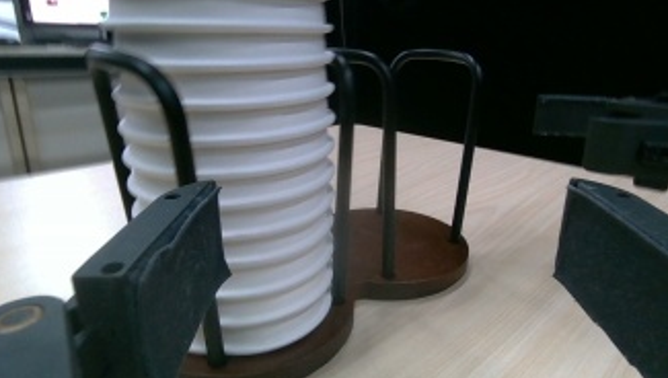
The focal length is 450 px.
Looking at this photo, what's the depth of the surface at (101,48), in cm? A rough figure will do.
14 cm

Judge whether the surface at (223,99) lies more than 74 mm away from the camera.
Yes

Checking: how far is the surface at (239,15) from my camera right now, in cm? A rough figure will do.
14 cm

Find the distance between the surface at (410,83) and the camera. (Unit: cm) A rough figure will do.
152 cm

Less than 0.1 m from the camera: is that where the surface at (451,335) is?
No

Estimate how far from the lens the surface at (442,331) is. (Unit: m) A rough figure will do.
0.22 m

